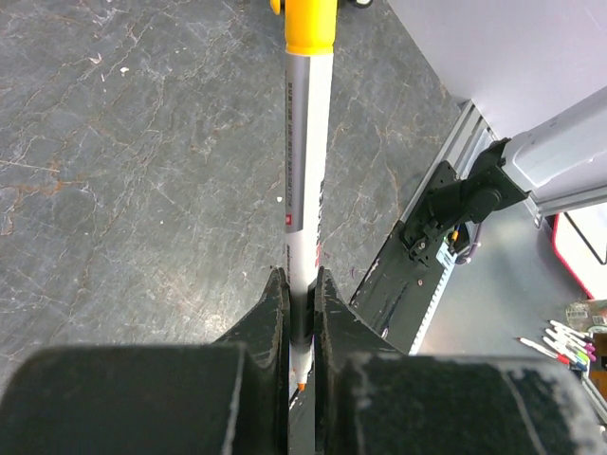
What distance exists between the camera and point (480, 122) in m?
0.759

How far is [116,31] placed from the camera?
0.364m

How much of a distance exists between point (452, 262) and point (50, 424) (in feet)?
2.023

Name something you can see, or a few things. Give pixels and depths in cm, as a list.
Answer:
- marker (309,142): 9.2 cm

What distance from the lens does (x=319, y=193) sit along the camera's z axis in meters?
0.102

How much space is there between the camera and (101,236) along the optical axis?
0.317 meters

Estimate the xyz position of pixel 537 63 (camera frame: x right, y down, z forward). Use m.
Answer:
(0.401, -0.289, 0.647)

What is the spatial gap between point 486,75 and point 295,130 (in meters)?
0.750

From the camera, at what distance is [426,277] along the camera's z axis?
54.5 centimetres

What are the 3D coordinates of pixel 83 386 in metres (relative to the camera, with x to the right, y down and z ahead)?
(-0.019, 0.013, 0.031)

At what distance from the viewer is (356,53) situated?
57.7 centimetres

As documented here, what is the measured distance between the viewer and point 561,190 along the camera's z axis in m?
0.777

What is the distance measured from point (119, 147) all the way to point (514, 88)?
0.695 metres

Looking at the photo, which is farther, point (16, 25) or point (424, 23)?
point (424, 23)

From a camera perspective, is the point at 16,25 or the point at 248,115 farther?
the point at 248,115

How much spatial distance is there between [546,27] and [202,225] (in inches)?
25.01

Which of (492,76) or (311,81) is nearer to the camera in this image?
(311,81)

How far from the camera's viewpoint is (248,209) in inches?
15.96
